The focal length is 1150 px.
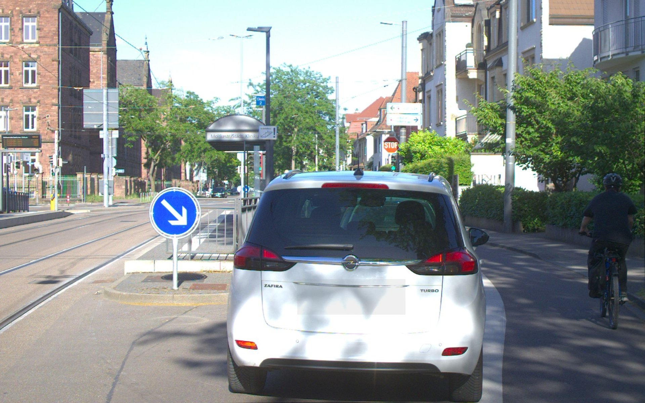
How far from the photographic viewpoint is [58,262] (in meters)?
22.0

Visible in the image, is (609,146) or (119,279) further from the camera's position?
(609,146)

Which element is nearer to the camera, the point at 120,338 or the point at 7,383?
the point at 7,383

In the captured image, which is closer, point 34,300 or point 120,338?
point 120,338

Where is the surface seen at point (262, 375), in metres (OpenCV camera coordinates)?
(-0.40, 1.23, 7.98)

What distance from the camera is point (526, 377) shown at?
379 inches

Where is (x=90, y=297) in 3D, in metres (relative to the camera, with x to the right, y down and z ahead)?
(-3.04, 1.31, 15.19)

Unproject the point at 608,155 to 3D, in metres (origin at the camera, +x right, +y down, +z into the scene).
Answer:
(7.26, -1.06, 29.01)

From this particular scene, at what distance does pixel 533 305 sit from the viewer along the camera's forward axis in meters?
15.1

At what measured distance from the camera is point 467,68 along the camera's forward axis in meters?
66.7

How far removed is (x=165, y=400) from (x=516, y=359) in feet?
12.3

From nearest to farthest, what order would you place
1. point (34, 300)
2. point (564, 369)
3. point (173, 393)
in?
point (173, 393) → point (564, 369) → point (34, 300)

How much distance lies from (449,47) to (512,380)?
61460mm

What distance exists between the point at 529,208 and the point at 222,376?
25812 millimetres

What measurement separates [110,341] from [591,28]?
41.5 meters

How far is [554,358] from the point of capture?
10599 millimetres

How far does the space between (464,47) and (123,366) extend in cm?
5875

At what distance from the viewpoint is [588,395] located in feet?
28.7

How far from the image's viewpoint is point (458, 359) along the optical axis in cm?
744

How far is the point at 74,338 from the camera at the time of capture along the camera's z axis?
37.7 ft

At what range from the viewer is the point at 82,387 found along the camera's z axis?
28.2 ft

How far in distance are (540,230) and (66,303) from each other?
21889mm

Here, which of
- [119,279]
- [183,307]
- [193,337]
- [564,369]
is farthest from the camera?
[119,279]
